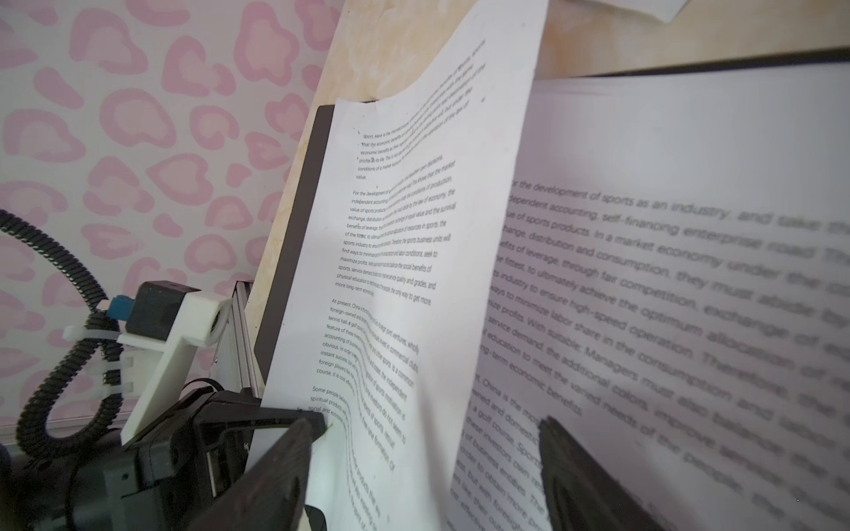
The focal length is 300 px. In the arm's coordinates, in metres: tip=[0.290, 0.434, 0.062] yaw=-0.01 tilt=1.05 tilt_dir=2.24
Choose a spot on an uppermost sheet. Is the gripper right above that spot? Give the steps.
Uppermost sheet: at (376, 352)
Where the gripper would land: (501, 416)
Error right in the image ≈ -0.073 m
Error up in the image ≈ 0.025 m
Image right, in the arm's axes = (cos(yaw), sin(yaw)) = (cos(-0.01), sin(-0.01)) = (1.000, -0.010)
Image up, in the arm's axes = (-sin(yaw), cos(yaw)) = (0.010, 1.000)
Move = error right × image right + error up × image up = -0.073 × (1.000, -0.010) + 0.025 × (0.010, 1.000) = (-0.073, 0.026) m
Target = tip + move = (0.290, 0.434) + (-0.073, 0.026) = (0.217, 0.460) m
Distance to move = √((-0.073)² + 0.026²) = 0.077 m
Lined up (within 0.02 m)? 0.077 ≥ 0.02, so no
